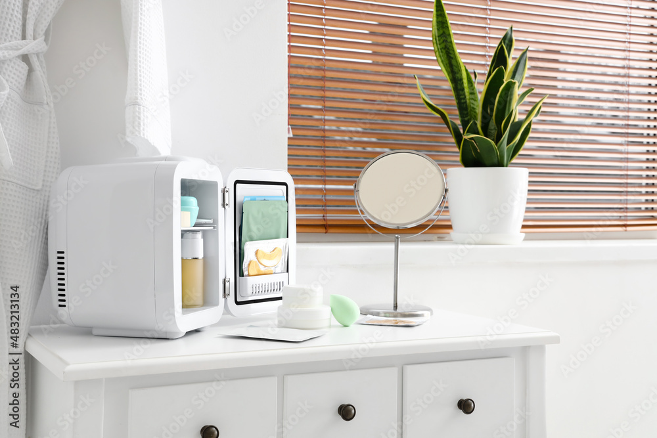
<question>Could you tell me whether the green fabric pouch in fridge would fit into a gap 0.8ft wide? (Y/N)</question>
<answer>Y</answer>
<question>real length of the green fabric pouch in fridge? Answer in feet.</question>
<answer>0.5</answer>
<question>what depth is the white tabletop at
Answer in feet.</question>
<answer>4.4</answer>
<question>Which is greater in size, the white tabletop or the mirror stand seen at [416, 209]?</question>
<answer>white tabletop</answer>
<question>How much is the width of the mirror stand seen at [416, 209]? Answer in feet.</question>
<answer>0.5</answer>
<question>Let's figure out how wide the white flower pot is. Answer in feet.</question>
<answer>0.6</answer>
